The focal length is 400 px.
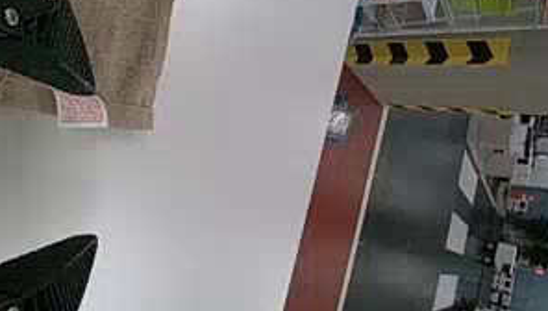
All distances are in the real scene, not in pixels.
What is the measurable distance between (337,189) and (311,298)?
71.9 cm

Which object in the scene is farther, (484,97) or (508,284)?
(508,284)

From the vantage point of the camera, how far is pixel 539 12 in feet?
4.511

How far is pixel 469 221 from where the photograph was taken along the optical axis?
765.0 centimetres

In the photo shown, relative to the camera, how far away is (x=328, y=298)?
2.762m

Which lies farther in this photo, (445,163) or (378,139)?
(445,163)

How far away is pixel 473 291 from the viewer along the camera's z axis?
972.4 centimetres

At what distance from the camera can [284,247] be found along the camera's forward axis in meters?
0.437

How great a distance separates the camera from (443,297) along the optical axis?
6508 millimetres

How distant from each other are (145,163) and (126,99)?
51 millimetres

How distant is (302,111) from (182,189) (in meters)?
0.179

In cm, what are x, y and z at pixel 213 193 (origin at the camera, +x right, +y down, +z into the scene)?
(-5.1, 3.2, 33.5)

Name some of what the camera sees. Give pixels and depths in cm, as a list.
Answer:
- towel [123, 26]: 23.2 cm

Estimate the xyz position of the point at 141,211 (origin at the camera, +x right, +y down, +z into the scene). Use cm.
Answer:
(-9.3, 4.0, 27.5)

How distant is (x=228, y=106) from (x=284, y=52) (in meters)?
0.094

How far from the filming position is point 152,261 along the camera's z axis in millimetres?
289

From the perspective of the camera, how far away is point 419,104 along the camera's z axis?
2.721 m
